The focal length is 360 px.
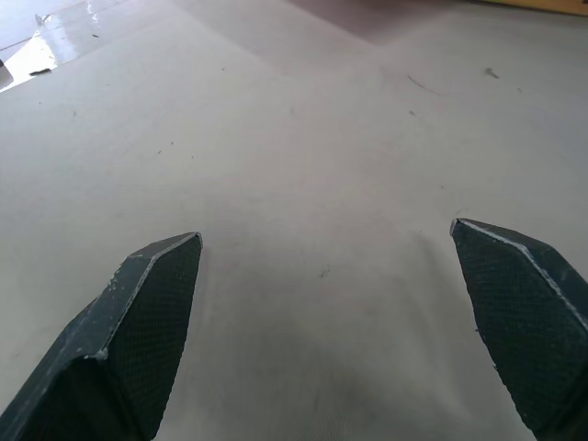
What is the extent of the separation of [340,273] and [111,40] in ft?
0.640

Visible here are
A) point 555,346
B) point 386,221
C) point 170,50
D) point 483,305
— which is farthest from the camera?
point 170,50

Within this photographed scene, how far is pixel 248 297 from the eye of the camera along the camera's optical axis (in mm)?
110

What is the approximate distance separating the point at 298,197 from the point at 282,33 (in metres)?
0.120

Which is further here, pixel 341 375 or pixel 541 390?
pixel 341 375

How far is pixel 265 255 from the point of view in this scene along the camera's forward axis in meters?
0.119

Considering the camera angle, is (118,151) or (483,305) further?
(118,151)

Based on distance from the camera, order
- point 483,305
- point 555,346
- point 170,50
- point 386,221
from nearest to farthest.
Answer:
point 555,346 → point 483,305 → point 386,221 → point 170,50

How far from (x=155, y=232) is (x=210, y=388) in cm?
5.8

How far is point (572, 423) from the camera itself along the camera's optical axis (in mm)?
70

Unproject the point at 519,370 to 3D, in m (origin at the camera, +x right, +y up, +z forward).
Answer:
(0.044, -0.029, 0.070)

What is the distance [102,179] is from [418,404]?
0.442 feet

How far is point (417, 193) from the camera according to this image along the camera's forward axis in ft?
0.429

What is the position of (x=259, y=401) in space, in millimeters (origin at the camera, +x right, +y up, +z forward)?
(-9, -46, 93)

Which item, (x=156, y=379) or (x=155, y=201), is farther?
(x=155, y=201)

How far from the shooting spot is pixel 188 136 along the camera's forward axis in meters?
0.155

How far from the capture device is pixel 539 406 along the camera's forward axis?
6.4cm

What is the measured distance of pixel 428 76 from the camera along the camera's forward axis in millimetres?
173

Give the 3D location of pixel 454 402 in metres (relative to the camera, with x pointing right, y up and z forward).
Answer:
(0.040, -0.045, 0.090)

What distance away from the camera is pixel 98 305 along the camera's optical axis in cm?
6.3

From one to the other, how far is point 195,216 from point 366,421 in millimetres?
84

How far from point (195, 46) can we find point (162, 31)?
0.029 metres

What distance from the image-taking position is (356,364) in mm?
98
